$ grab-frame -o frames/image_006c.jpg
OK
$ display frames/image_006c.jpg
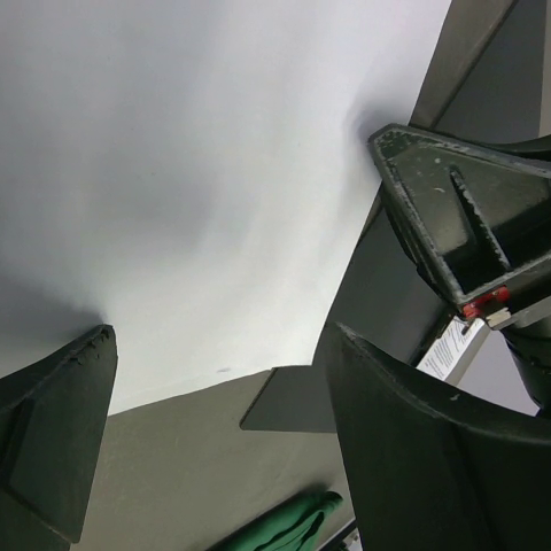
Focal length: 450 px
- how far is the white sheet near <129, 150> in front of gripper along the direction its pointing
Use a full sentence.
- Ignoring sideways offset, the white sheet near <129, 150> is ahead of the fingertips along the approach axis by 24mm.
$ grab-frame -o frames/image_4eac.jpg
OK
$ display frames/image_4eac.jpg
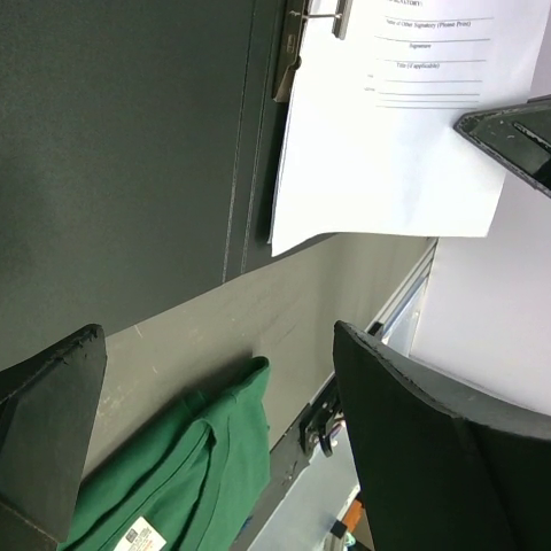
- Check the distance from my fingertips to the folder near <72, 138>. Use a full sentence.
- The Euclidean distance from the gripper fingertips to the folder near <72, 138> is 88mm.
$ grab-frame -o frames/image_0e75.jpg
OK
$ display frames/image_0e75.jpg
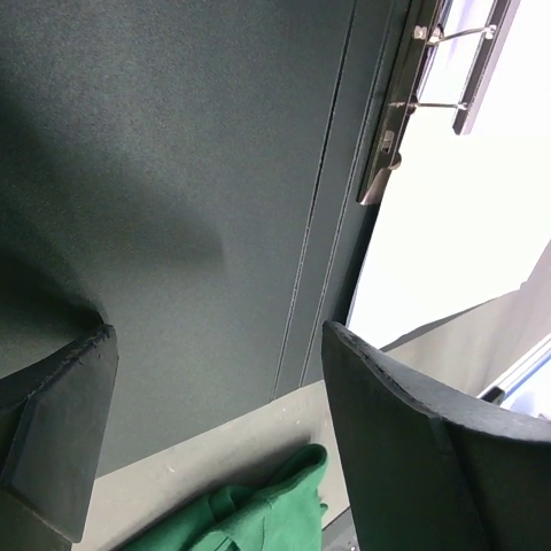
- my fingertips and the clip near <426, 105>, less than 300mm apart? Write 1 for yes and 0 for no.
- 1
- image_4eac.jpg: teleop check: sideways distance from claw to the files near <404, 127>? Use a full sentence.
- The left-right offset of the files near <404, 127> with respect to the end effector is 134mm to the right.
